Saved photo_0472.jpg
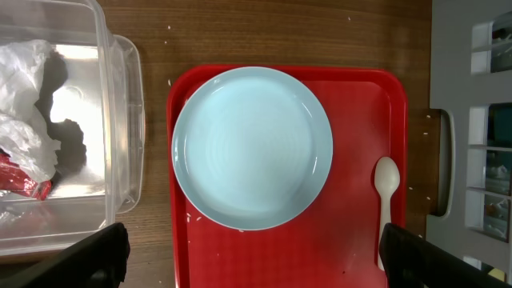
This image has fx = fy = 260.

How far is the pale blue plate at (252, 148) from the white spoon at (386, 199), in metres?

0.198m

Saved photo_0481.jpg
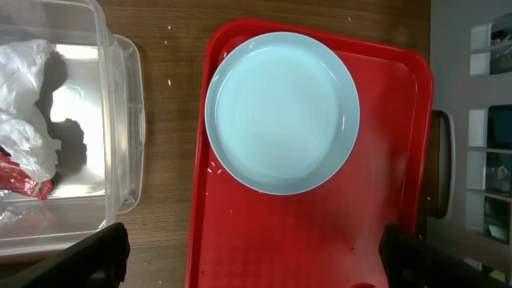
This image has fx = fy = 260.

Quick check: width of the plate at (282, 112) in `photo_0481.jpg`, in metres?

0.190m

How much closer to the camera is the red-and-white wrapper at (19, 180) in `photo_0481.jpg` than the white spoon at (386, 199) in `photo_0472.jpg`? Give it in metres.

0.100m

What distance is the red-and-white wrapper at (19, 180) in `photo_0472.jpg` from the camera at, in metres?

0.249m

